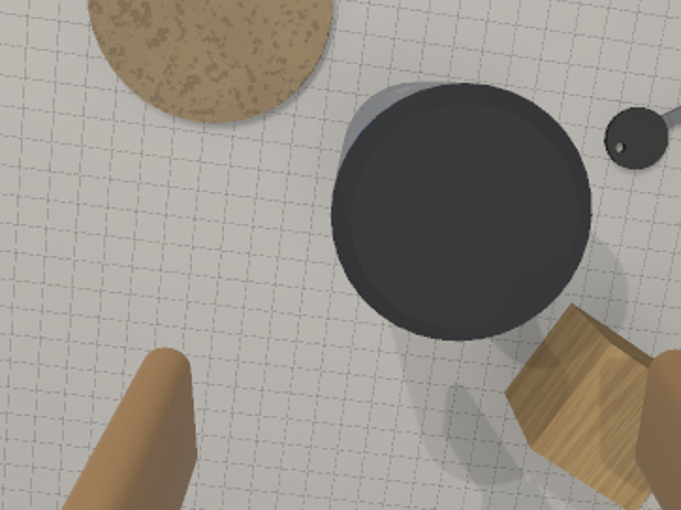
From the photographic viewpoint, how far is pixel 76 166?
10.79 inches

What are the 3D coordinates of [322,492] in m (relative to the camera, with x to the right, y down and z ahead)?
(-0.007, 0.097, 0.304)

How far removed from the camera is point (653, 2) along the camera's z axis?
25.4cm

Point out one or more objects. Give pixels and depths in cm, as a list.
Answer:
- cube [585, 405]: 24.3 cm
- key [653, 128]: 26.2 cm
- can [458, 207]: 13.9 cm

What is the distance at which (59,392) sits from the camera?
0.970 feet

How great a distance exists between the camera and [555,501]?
30.3 cm

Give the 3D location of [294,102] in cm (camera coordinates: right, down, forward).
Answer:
(-1.7, -5.7, 26.6)

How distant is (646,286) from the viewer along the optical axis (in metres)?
0.280

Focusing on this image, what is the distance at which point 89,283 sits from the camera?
285 millimetres

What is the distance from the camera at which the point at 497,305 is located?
144 millimetres

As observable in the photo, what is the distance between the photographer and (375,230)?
141mm
